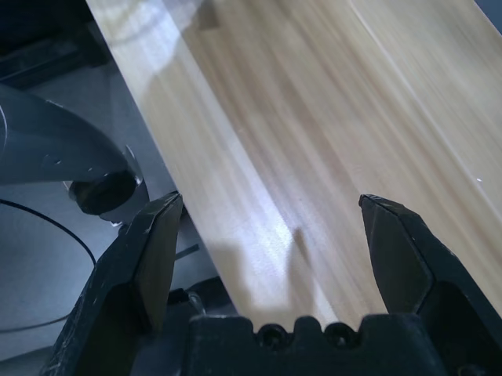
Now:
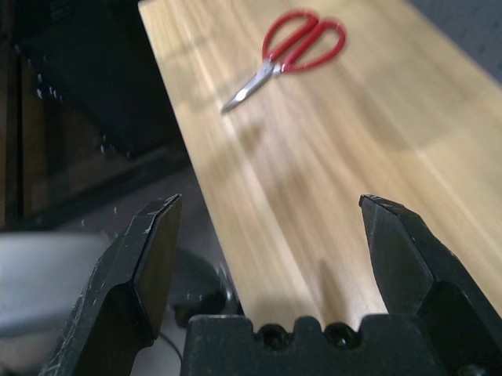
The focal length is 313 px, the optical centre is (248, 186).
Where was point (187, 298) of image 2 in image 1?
[87, 167]
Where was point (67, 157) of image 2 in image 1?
out of view
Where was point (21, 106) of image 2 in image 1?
out of view
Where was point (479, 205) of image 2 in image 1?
[376, 19]
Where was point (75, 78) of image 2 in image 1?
out of view
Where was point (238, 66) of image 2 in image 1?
out of view
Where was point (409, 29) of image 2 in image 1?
out of view
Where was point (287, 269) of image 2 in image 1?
[194, 78]
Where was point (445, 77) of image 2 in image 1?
out of view
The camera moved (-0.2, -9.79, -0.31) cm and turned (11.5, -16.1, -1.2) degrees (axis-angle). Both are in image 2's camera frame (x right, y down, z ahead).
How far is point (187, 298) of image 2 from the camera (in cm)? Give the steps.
In image 1: (87, 167)
Lens distortion: small
Corrected for the turn = (87, 167) rotated by (-11.5, 16.1, 1.2) degrees = (186, 227)
Disparity in y = 227 - 298 = -71 px
Pixels from centre = 227 - 186 = 41 px
Depth = (focal length * move down - pixels from centre * move ahead) / disparity = (313 * (-9.79) - 41 * (-0.31)) / (-71) = (-3064.27 - (-12.71)) / (-71) = -3051.56 / (-71) = 43.0 cm
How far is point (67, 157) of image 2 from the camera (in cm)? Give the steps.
In image 1: out of view, so can't triangulate
Depth by eye ≈ 115.2 cm
